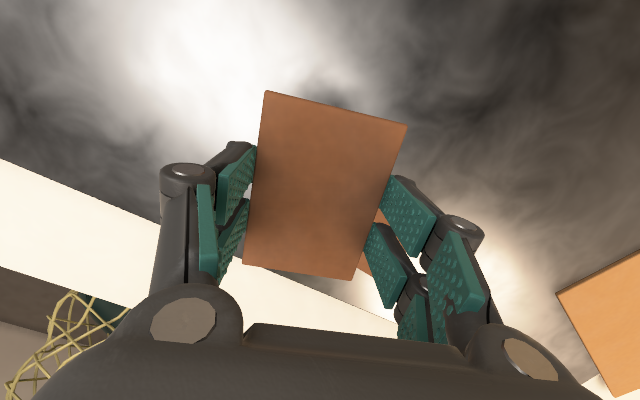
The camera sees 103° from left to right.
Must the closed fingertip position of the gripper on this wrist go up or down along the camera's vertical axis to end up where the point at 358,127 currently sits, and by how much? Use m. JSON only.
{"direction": "up", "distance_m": 0.042}

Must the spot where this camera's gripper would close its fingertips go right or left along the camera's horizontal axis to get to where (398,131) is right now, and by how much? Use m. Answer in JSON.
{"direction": "right", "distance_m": 0.040}

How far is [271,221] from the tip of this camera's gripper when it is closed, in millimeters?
28

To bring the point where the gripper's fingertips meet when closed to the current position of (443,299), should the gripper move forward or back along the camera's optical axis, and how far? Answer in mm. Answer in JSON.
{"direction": "back", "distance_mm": 57}

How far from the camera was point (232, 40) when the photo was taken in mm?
193

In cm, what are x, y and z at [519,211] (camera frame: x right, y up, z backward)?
(21.3, -1.2, -27.1)

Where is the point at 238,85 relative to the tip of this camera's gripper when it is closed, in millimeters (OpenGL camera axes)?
(-64, 100, -77)

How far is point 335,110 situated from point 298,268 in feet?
0.309

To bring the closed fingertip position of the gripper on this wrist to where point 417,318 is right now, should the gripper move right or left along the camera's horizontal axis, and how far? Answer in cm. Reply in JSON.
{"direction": "right", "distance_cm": 3.6}

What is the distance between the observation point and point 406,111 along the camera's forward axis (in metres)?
0.222

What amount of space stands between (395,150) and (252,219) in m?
0.084

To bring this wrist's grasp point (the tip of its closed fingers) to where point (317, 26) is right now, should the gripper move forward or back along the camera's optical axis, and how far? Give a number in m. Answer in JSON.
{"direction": "forward", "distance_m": 0.063}

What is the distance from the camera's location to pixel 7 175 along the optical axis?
239mm

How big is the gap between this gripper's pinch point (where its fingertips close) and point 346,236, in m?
0.029

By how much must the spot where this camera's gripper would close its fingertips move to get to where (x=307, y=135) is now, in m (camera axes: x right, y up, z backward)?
(-0.004, 0.039, 0.006)

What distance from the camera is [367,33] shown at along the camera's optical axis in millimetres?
195

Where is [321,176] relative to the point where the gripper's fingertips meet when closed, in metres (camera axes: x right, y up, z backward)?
(0.003, 0.020, -0.003)

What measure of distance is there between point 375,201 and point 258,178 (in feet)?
0.209

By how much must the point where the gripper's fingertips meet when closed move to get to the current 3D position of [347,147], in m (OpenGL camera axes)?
(0.016, 0.034, 0.003)

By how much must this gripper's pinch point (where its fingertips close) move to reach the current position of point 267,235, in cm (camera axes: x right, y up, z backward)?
(-2.8, -1.3, -1.7)
